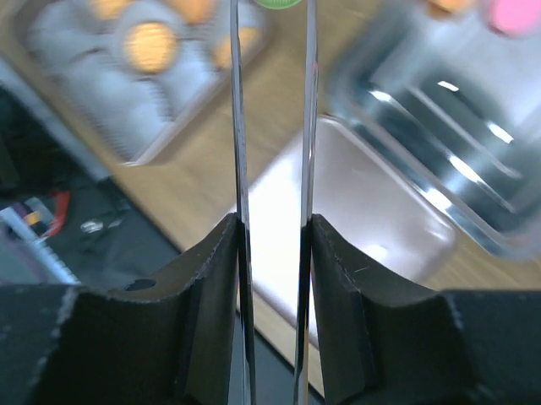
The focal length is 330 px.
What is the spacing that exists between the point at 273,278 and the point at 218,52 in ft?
0.747

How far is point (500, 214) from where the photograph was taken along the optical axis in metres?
0.306

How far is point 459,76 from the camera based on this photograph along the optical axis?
0.305m

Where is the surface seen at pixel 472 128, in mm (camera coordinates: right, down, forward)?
(185, -71, 306)

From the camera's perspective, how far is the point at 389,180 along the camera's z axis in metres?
0.318

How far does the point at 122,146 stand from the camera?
330mm

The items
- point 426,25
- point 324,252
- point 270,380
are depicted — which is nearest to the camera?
point 324,252

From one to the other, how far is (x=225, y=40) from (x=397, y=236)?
25.0 centimetres

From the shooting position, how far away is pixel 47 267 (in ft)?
1.234

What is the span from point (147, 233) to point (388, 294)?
330mm

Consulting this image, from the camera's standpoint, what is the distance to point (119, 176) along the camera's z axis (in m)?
0.357

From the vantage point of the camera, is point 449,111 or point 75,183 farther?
point 75,183

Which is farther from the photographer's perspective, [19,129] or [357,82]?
[19,129]

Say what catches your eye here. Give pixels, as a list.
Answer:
- green cookie (274, 2)

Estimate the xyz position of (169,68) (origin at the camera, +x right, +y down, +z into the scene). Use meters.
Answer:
(-0.102, -0.133, 0.321)

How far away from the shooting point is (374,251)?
1.064 feet

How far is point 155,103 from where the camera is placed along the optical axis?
32.3 centimetres

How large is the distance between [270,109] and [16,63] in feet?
0.966
